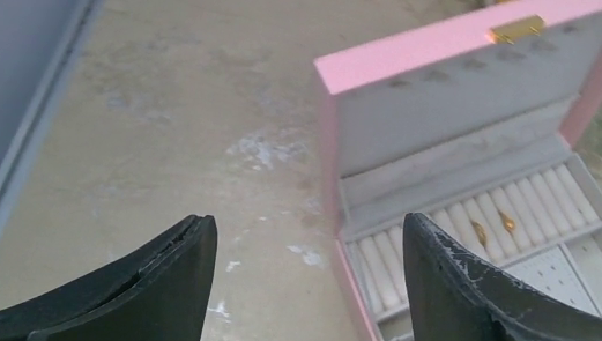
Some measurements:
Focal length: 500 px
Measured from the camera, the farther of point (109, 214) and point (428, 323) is point (109, 214).
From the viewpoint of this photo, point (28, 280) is forty-six centimetres away.
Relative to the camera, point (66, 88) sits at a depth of fifty-four centimetres.
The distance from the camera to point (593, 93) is thirty-seven centimetres.
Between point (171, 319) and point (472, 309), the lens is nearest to point (472, 309).
